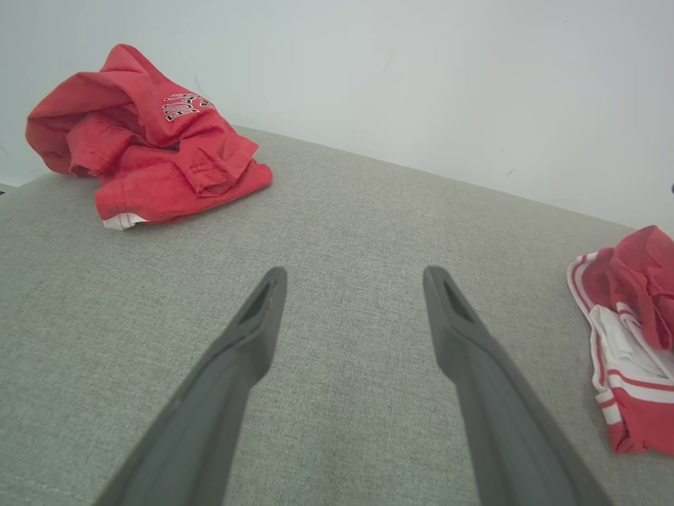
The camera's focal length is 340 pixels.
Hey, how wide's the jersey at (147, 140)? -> 13.7 centimetres
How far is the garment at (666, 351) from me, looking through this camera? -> 23.6 centimetres
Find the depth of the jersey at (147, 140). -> 27.7 centimetres
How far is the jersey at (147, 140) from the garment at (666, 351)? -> 43.0 centimetres
